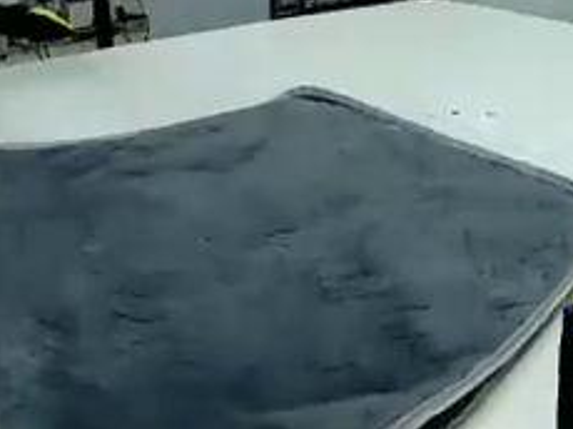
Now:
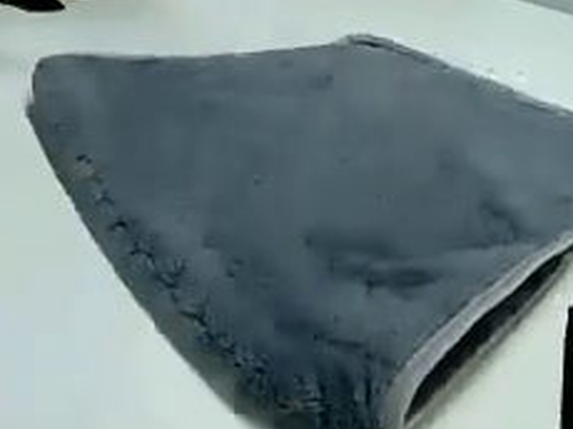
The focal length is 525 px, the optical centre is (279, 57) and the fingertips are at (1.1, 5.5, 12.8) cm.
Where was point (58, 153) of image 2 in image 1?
out of view
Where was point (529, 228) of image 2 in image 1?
[439, 353]
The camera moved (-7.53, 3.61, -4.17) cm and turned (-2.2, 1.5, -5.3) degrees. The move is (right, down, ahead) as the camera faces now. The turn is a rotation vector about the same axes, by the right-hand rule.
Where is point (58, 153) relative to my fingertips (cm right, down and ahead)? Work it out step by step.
In image 1: out of view, so can't triangulate
Estimated depth ≈ 28.4 cm
Right of the camera ≈ -12.9 cm
Down from the camera ≈ 5.6 cm
From the fingertips = (right, down, depth) − fingertips = (-12.9, 5.6, 28.4) − (1.1, 5.5, 12.8) = (-14.0, 0.1, 15.6) cm
If I closed now, would that point be between the fingertips? no
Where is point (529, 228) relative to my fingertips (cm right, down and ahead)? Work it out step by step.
In image 1: (439, 353)
Lens distortion: too large to triangulate
Estimated depth ≈ 24.0 cm
Right of the camera ≈ 12.9 cm
Down from the camera ≈ 8.9 cm
From the fingertips = (right, down, depth) − fingertips = (12.9, 8.9, 24.0) − (1.1, 5.5, 12.8) = (11.8, 3.4, 11.2) cm
If I closed now, would that point be between the fingertips? no
